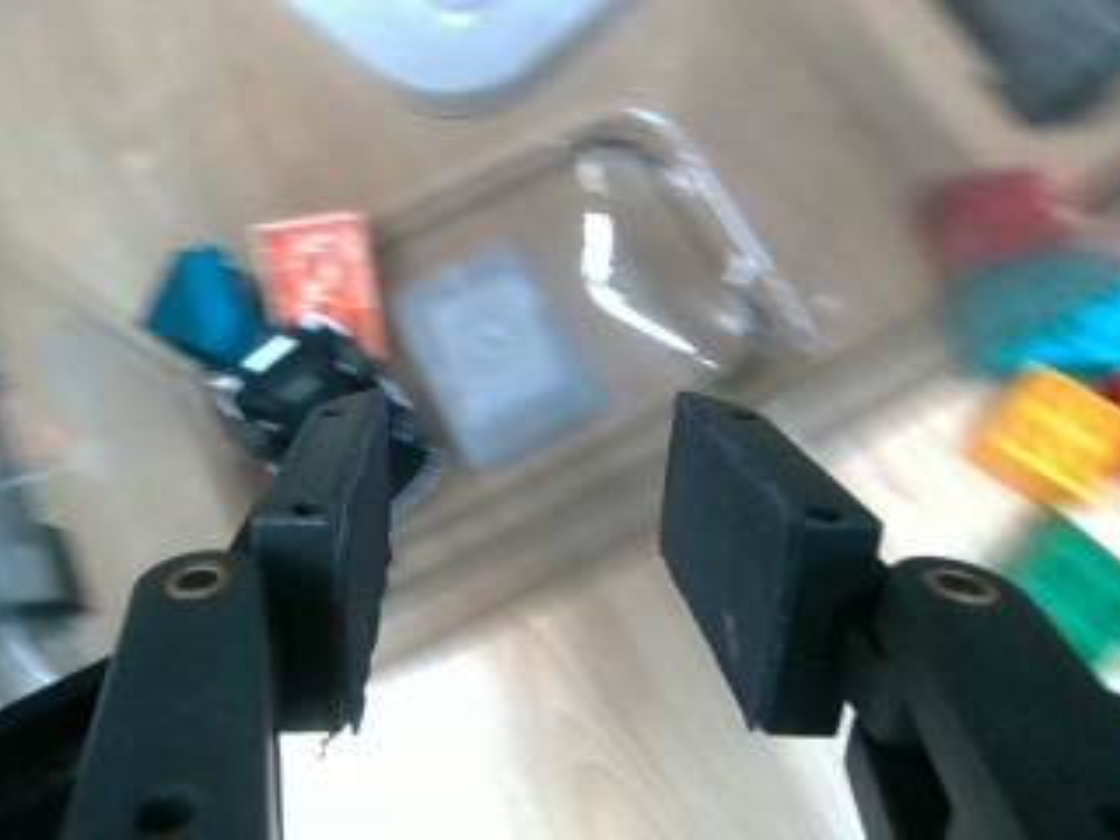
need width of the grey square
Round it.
Just about 5 cm.
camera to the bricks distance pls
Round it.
It's roughly 23 cm from the lens.
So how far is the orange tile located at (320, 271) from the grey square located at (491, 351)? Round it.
roughly 6 cm
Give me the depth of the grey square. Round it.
26 cm, roughly.
